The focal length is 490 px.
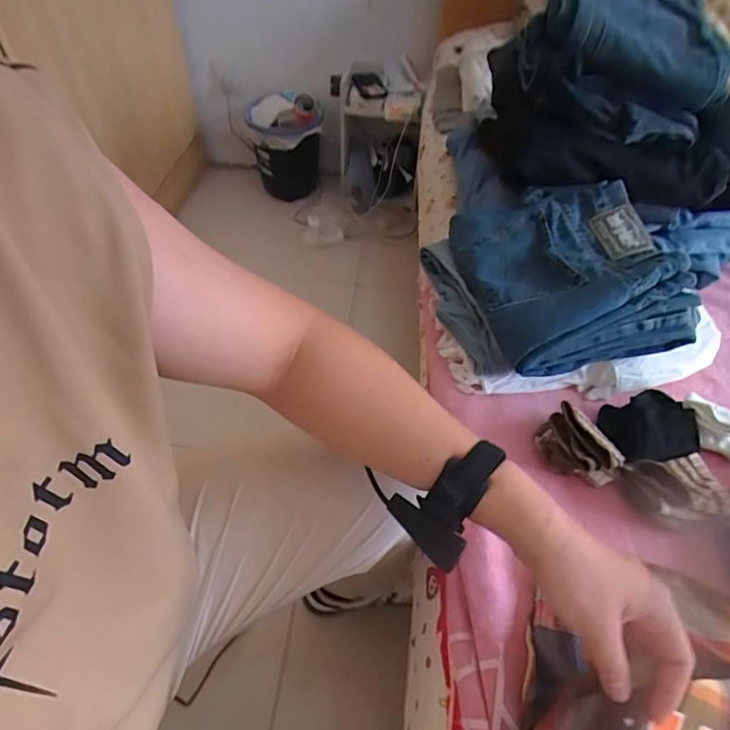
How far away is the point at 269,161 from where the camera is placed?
1.515 m

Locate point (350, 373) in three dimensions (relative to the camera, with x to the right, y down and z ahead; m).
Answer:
(-0.011, 0.006, 0.378)

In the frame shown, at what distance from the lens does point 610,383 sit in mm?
646

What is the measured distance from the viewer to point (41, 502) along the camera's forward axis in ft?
0.842

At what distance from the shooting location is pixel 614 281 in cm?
59.7

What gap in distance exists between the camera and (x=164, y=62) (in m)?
1.366

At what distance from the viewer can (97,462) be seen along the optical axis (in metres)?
0.265

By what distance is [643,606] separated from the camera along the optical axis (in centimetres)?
34.9

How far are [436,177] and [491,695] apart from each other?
0.897m

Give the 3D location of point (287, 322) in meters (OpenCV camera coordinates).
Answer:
(-0.059, -0.032, 0.373)

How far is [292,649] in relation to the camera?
88.6 cm

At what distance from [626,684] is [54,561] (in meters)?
0.392

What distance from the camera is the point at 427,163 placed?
42.30 inches

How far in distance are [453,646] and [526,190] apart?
24.54 inches

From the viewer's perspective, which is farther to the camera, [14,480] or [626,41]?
[626,41]

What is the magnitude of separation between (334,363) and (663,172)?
0.678 meters

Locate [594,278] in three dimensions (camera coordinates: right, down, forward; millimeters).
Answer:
(284, -107, 613)

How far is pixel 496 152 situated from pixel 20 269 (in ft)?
2.645

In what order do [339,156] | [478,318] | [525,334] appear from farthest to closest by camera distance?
[339,156]
[478,318]
[525,334]

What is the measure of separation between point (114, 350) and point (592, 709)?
1.342ft

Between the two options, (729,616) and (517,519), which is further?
(729,616)

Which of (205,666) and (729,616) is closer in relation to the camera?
(729,616)

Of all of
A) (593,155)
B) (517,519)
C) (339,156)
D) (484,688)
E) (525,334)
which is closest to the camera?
(517,519)
